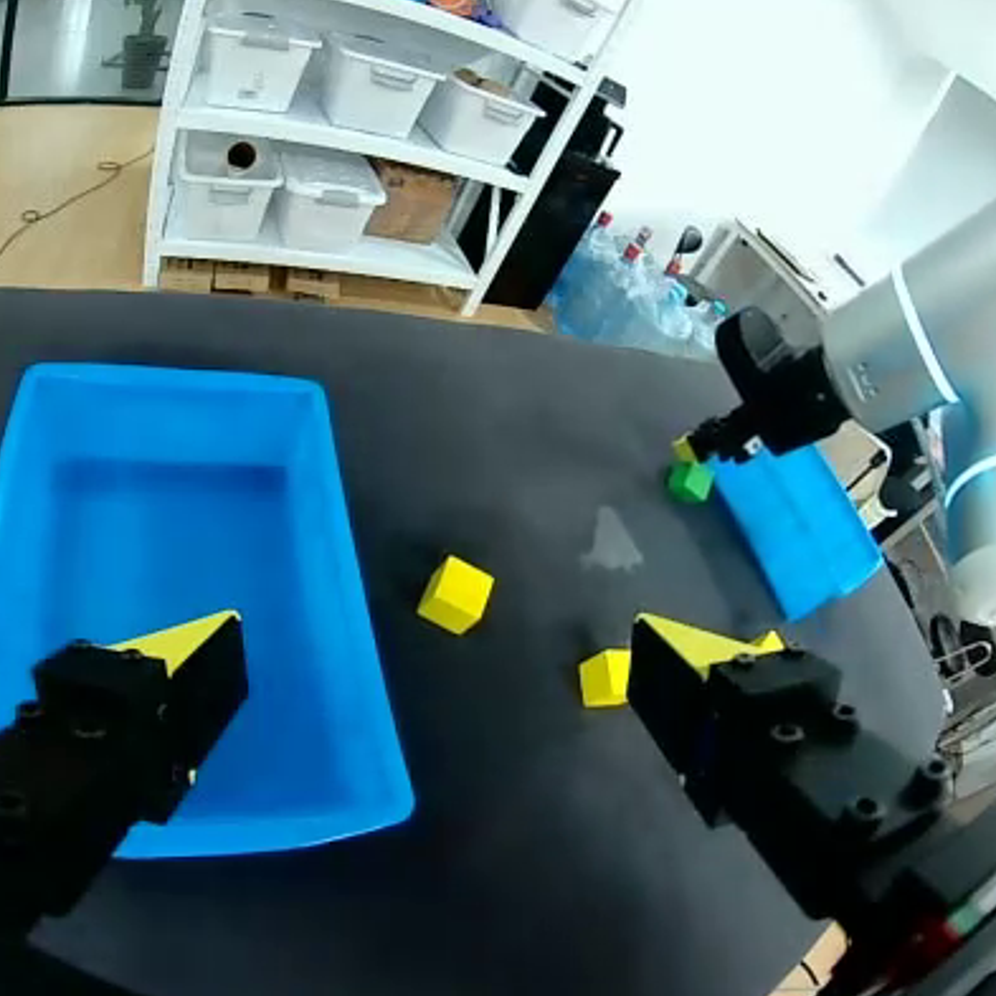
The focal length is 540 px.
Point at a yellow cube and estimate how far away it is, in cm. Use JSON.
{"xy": [457, 591], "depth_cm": 29.0}
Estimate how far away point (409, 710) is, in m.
0.259
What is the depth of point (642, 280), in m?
1.826
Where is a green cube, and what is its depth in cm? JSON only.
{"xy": [690, 477], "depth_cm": 46.9}
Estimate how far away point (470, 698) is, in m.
0.277
